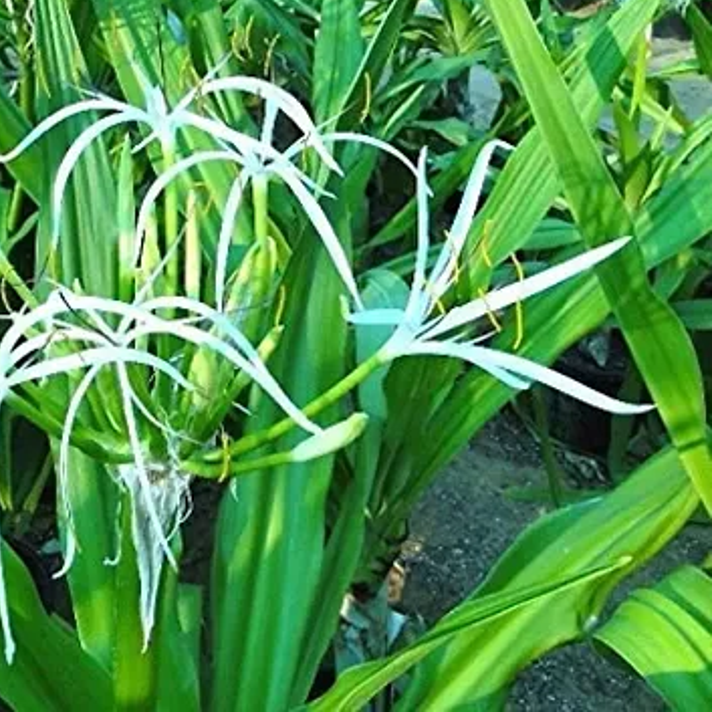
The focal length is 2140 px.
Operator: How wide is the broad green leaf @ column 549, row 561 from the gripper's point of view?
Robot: approx. 0.08 metres
